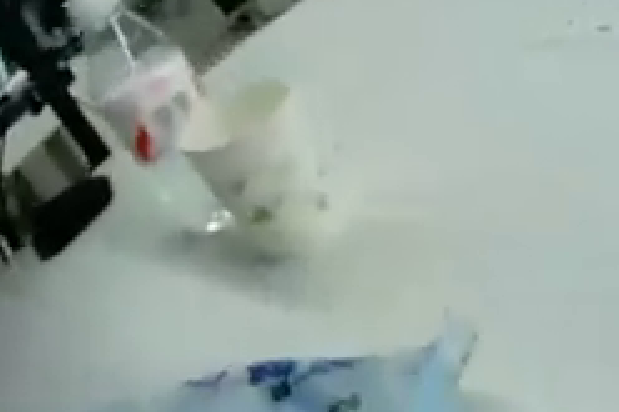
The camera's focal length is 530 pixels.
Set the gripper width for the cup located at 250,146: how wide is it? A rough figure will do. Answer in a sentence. Measured across, the cup located at 250,146 comes to 5 cm.
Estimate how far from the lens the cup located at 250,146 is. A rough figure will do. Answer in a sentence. The range from the camera to the cup located at 250,146 is 23 cm.
